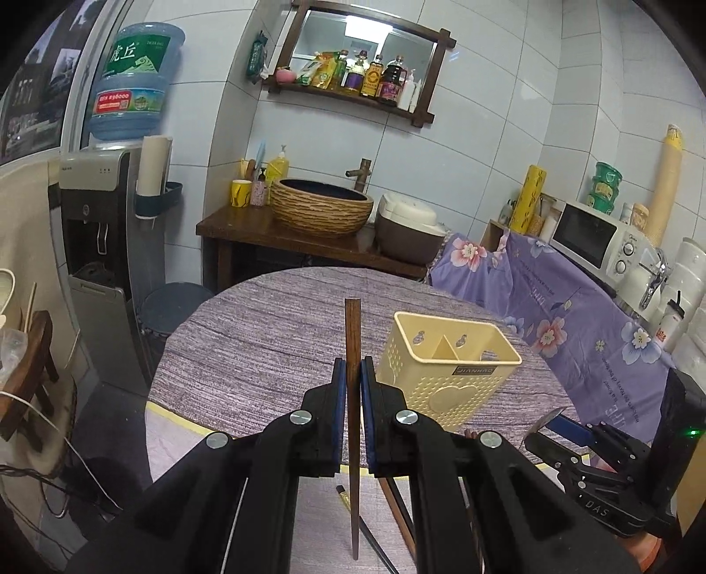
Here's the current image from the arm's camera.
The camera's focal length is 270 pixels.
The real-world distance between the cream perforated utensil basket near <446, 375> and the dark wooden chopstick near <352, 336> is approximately 15 cm.
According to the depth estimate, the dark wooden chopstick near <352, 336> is 13 cm from the camera.
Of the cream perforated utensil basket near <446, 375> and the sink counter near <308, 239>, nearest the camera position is the cream perforated utensil basket.
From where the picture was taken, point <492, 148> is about 110 cm away.
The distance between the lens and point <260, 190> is 101 cm.
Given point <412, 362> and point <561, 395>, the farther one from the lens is point <561, 395>.
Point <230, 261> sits 84 cm from the camera.
